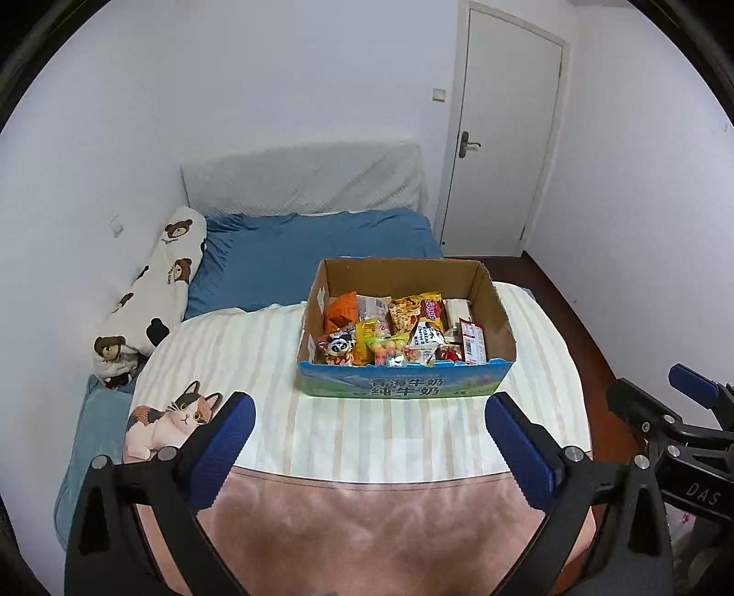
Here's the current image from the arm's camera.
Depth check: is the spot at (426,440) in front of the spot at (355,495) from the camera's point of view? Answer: No
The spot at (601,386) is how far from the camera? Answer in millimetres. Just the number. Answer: 1261
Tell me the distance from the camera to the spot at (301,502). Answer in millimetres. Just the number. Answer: 339
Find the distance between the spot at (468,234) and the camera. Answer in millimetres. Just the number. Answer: 2022
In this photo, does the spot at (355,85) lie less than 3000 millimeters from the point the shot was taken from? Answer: Yes
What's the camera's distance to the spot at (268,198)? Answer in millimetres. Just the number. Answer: 1553
